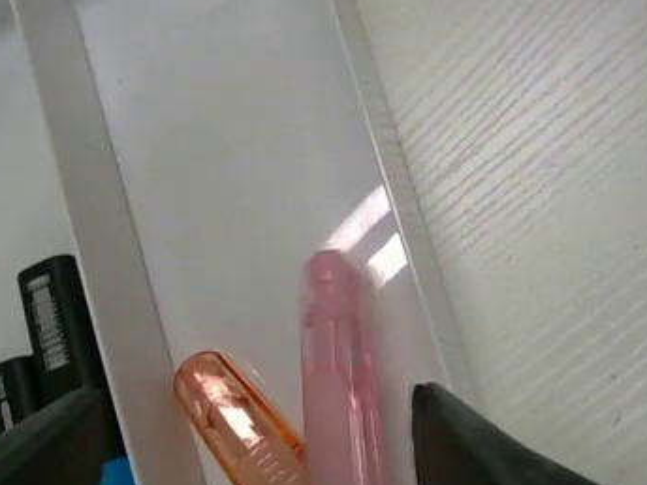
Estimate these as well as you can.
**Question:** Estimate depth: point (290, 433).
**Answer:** 0.229 m

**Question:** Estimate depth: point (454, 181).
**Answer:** 0.230 m

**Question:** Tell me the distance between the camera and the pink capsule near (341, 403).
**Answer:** 0.215 m

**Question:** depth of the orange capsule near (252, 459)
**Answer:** 0.227 m

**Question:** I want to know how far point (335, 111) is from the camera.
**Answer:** 0.242 m

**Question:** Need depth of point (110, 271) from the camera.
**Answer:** 0.234 m

